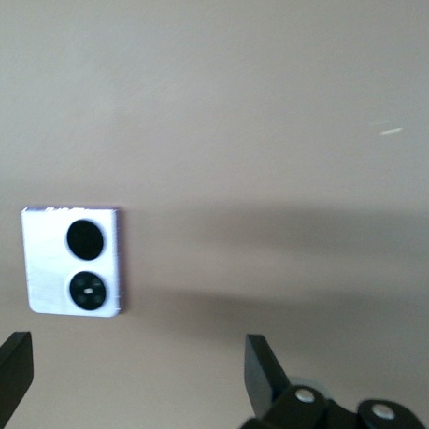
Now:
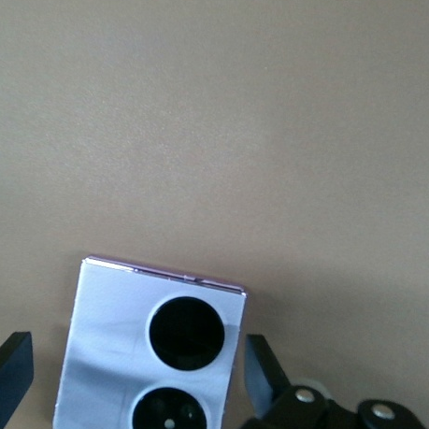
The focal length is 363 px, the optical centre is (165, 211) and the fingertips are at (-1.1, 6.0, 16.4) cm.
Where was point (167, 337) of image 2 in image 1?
[77, 243]
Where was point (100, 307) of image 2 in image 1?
[37, 234]
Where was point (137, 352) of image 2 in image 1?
[63, 255]
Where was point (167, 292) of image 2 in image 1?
[70, 218]
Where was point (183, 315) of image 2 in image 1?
[82, 229]
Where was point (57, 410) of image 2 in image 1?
[29, 296]
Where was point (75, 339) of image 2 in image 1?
[29, 255]
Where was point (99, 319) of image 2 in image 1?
[39, 241]
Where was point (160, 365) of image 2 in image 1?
[76, 260]
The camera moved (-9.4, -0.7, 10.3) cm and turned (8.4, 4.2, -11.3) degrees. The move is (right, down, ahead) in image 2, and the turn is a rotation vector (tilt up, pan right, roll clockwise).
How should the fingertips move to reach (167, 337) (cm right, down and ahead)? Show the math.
Match in image 1: (77, 243)
Lens distortion: small
Corrected for the turn = (77, 243) rotated by (-8.4, -4.2, 11.3) degrees = (36, 277)
Disparity in x = 36 - 167 = -131 px
Pixels from centre = 36 - 165 = -129 px
Depth = (focal length * move right - pixels from centre * move ahead) / disparity = (363 * (-9.4) - (-129) * 10.3) / (-131) = (-3412.2 - (-1328.7)) / (-131) = -2083.5 / (-131) = 15.9 cm
Right of the camera = (x - centre x) * depth / focal length = (167 - 165) * 15.9 / 363 = 0.1 cm
Down from the camera = (y - centre y) * depth / focal length = (337 - 211) * 15.9 / 363 = 5.5 cm
From the fingertips = (right, down, depth) - fingertips = (0.1, 5.5, 15.9) - (-1.1, 6.0, 16.4) = (1.2, -0.5, -0.5) cm
Would the fingertips close on that exact spot? yes
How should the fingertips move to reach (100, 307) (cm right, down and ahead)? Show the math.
Match in image 1: (37, 234)
Lens distortion: small
Corrected for the turn = (37, 234) rotated by (-8.4, -4.2, 11.3) degrees = (-3, 260)
Disparity in x = -3 - 100 = -103 px
Pixels from centre = -3 - 165 = -168 px
Depth = (focal length * move right - pixels from centre * move ahead) / disparity = (363 * (-9.4) - (-168) * 10.3) / (-103) = (-3412.2 - (-1730.4)) / (-103) = -1681.8 / (-103) = 16.3 cm
Right of the camera = (x - centre x) * depth / focal length = (100 - 165) * 16.3 / 363 = -2.9 cm
Down from the camera = (y - centre y) * depth / focal length = (307 - 211) * 16.3 / 363 = 4.3 cm
From the fingertips = (right, down, depth) - fingertips = (-2.9, 4.3, 16.3) - (-1.1, 6.0, 16.4) = (-1.8, -1.7, -0.1) cm
Would the fingertips close on that exact spot? maybe
